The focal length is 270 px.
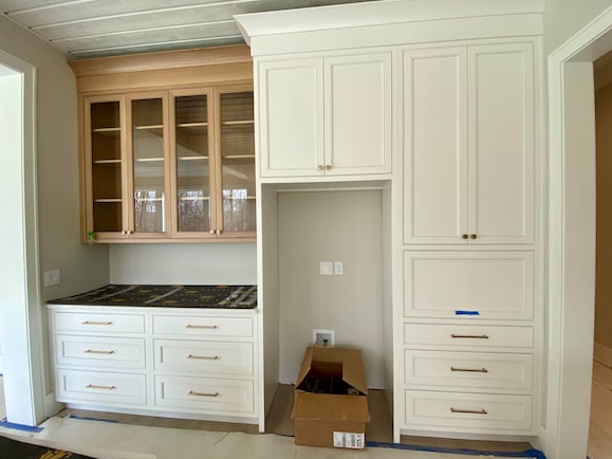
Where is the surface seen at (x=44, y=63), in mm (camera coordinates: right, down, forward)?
(-1916, -1217, 1996)

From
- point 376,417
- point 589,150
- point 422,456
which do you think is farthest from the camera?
point 376,417

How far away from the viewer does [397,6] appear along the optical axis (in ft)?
4.97

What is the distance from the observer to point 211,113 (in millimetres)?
2088

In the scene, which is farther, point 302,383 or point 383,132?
point 302,383

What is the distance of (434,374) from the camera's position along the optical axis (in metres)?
1.65

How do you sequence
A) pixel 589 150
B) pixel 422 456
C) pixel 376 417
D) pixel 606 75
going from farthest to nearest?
pixel 606 75, pixel 376 417, pixel 422 456, pixel 589 150

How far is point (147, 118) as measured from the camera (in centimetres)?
221

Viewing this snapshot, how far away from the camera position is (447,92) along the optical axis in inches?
61.4

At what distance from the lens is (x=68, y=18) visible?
1790mm

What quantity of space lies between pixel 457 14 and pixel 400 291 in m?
1.65

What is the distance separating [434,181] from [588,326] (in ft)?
3.60

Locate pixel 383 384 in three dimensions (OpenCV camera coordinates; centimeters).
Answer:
(64, 127, 222)

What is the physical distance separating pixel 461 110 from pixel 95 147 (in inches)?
109

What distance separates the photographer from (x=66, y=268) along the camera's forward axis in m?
2.15

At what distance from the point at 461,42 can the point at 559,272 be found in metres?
1.40

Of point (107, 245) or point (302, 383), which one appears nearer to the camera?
point (302, 383)

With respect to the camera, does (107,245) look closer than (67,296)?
No

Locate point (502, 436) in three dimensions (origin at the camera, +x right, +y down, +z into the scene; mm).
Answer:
(1228, 1286, 1672)

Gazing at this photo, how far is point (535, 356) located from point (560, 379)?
136 mm

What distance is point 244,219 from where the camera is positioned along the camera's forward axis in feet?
7.00

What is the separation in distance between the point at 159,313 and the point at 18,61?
194 centimetres

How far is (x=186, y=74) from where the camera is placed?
81.9 inches
